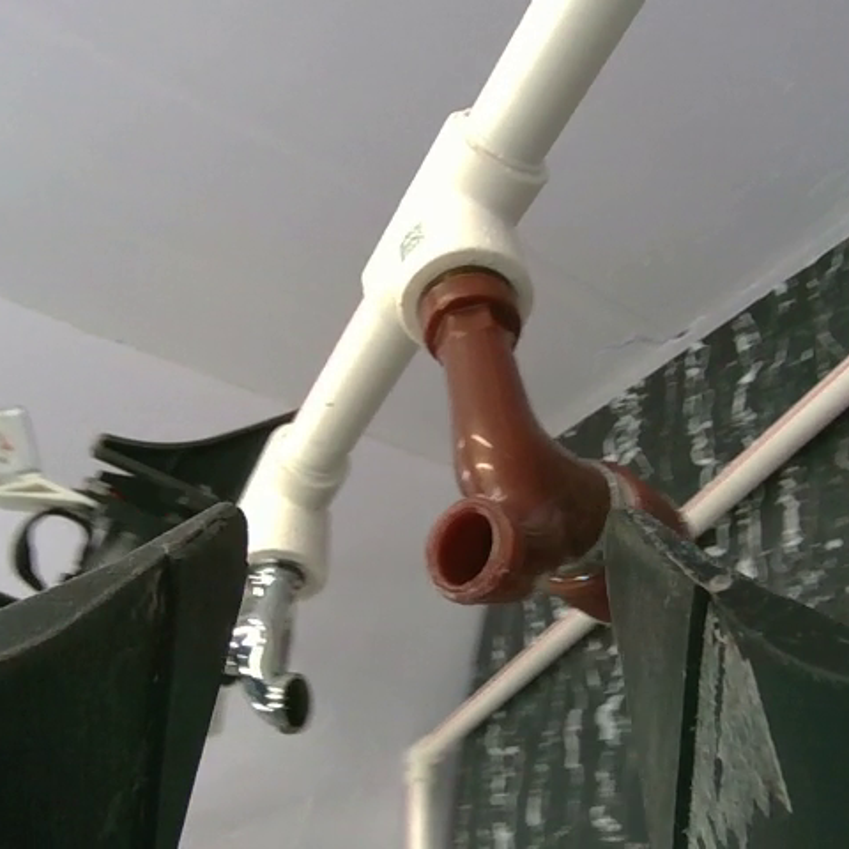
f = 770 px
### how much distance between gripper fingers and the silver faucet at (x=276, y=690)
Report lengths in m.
0.138 m

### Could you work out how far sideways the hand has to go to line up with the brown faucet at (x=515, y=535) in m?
0.019 m to the right

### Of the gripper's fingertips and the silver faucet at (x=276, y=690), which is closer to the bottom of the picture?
the silver faucet at (x=276, y=690)

